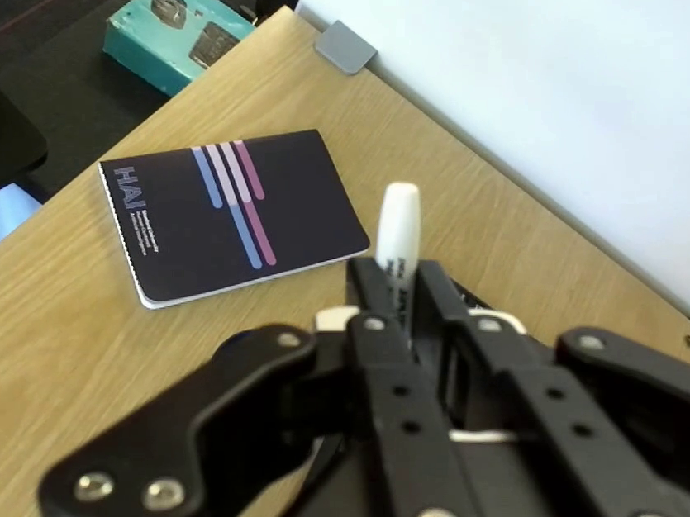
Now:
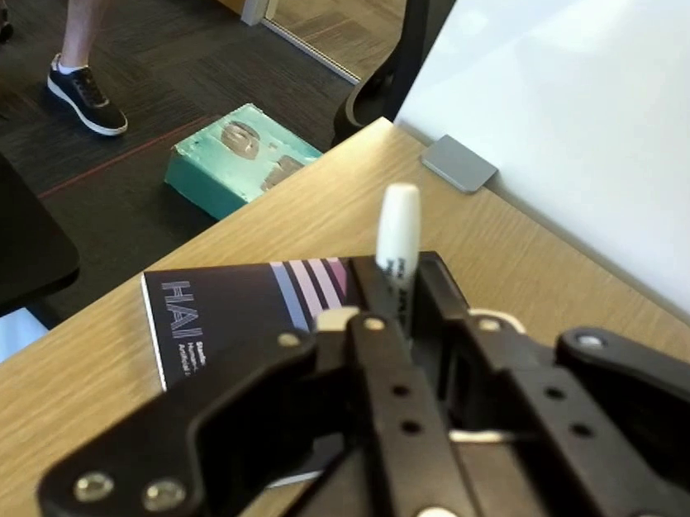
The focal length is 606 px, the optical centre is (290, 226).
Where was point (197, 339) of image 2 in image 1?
[143, 209]
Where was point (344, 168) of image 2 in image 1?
[253, 56]
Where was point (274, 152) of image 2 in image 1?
[200, 19]
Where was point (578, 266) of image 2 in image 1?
[430, 131]
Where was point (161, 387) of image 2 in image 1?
[121, 241]
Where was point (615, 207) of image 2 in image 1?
[460, 85]
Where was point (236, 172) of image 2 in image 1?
[166, 42]
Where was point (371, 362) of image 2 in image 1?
on the gripper
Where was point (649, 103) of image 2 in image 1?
[483, 7]
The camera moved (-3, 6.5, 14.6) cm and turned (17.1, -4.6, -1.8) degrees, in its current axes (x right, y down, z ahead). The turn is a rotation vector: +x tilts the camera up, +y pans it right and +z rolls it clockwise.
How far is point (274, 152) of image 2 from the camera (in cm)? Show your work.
In image 1: (200, 19)
Lens distortion: small
Corrected for the turn = (200, 19) rotated by (-17.1, 4.6, 1.8) degrees = (256, 207)
Shift in y = 207 - 152 = 55 px
Pixels from centre = 207 - 226 = -19 px
Depth = (focal length × move down - pixels from centre × move ahead) / shift = (606 × 6.5 - (-19) × 14.6) / 55 = (3939 - (-277.4)) / 55 = 4216.4 / 55 = 76.7 cm
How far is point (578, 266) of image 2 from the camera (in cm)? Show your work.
In image 1: (430, 131)
Lens distortion: small
Corrected for the turn = (430, 131) rotated by (-17.1, 4.6, 1.8) degrees = (483, 319)
Shift in x = 483 - 578 = -95 px
Pixels from centre = 483 - 290 = 193 px
Depth = (focal length × move right - pixels from centre × move ahead) / shift = (606 × (-3) - 193 × 14.6) / (-95) = (-1818 - 2817.8) / (-95) = -4635.8 / (-95) = 48.8 cm
